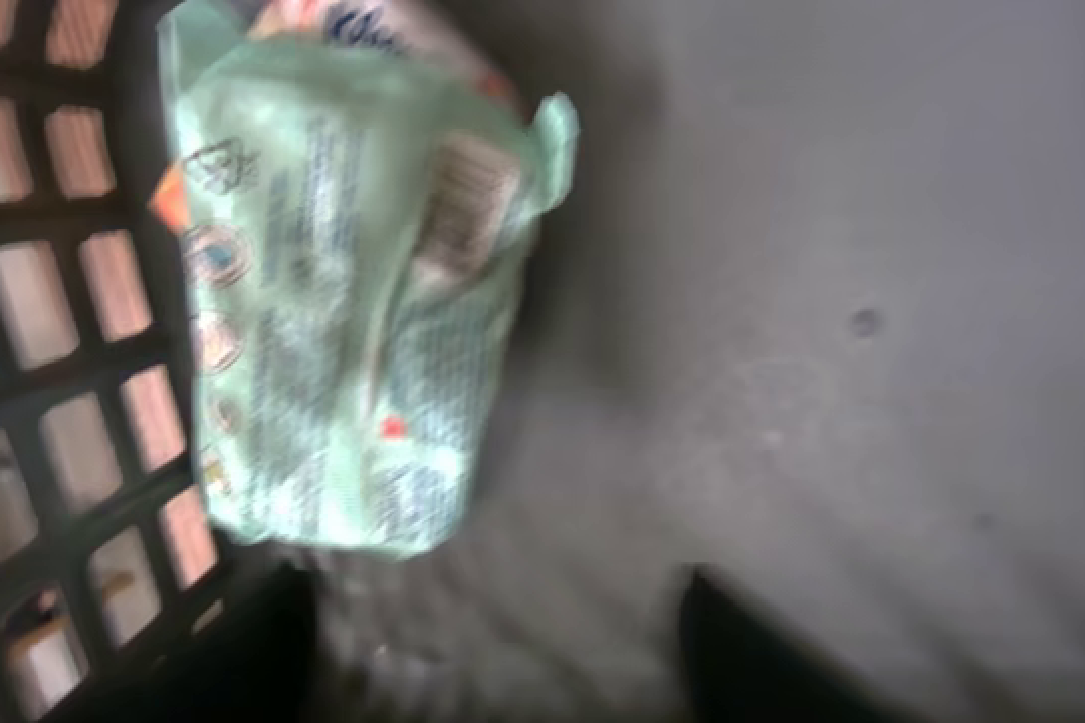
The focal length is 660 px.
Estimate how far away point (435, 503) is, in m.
0.14
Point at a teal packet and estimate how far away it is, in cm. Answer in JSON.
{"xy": [374, 183], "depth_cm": 12.1}
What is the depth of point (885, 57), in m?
0.14
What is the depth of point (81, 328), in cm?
15.2
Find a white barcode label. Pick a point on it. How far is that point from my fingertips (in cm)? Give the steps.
Where the fingertips would meet: at (484, 594), depth ≈ 9.5 cm
White barcode label: at (477, 169), depth ≈ 12.0 cm
Ahead = object depth - fingertip depth = 12.0 - 9.5 = 2.5 cm
Right of the fingertips ≈ -0.2 cm
Down from the fingertips ≈ -6.9 cm
Distance = √(ahead² + right² + down²) = √(2.5² + (-0.2)² + (-6.9)²) = 7.3 cm
